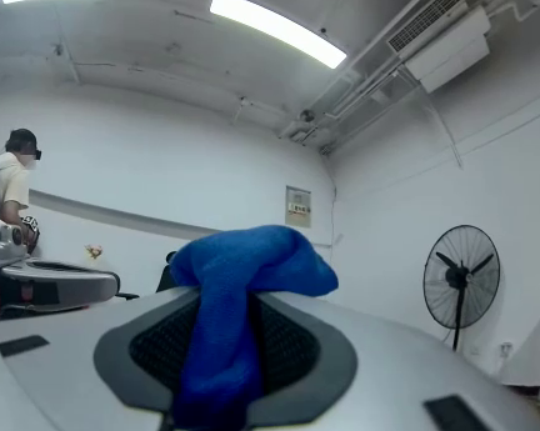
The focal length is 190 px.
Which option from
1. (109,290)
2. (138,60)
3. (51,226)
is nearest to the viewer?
(109,290)

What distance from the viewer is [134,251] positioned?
161.9cm

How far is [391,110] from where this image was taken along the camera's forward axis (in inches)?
83.54

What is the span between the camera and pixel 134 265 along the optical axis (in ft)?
5.255

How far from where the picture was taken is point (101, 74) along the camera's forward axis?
4.458 ft

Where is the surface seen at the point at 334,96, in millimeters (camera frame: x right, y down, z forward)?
(908, -1517, 2220)

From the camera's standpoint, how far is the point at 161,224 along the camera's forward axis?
1795 millimetres

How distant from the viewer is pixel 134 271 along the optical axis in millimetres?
1594

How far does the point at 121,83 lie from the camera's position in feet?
5.147

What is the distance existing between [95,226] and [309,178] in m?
2.839

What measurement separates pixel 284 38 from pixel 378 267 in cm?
249.0

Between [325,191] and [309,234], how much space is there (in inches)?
29.97

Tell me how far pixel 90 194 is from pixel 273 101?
2.535 m

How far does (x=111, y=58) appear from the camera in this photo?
1298 millimetres

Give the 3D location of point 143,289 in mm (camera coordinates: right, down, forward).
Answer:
(-1257, 802, 1616)

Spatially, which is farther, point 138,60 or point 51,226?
point 138,60

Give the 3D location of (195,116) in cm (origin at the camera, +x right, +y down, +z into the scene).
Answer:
(-92.3, -127.9, 209.8)

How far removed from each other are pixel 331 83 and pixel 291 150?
1.154 metres

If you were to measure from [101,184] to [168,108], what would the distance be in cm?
126.8

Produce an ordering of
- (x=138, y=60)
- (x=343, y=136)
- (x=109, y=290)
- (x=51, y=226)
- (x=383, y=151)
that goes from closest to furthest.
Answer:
(x=109, y=290) < (x=51, y=226) < (x=138, y=60) < (x=383, y=151) < (x=343, y=136)

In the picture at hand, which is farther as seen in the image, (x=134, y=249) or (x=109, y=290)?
(x=134, y=249)

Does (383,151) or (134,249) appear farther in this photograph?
(383,151)

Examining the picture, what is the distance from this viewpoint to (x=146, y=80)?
1634 mm
